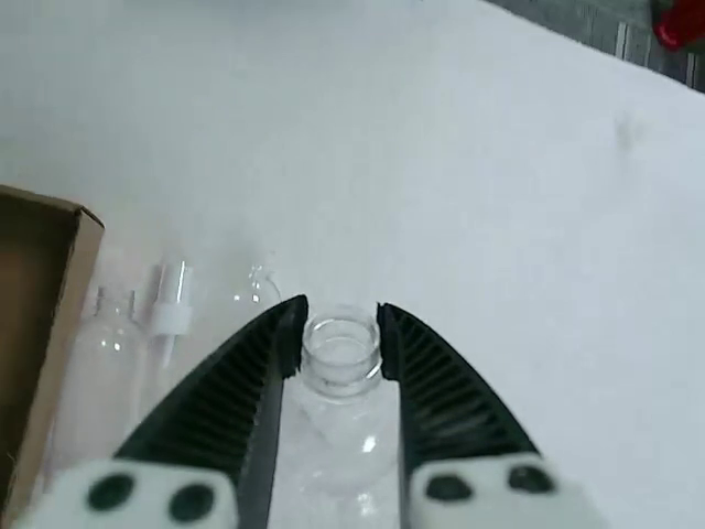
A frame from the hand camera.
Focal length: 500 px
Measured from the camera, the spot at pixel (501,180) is 33.4 centimeters away.
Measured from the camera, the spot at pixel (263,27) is 30.8 centimeters away.
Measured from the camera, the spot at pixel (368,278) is 30.8 centimeters away.
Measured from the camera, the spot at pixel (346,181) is 31.1 centimeters away.
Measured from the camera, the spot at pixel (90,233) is 25.1 centimeters away.
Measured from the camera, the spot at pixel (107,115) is 28.4 centimeters away.
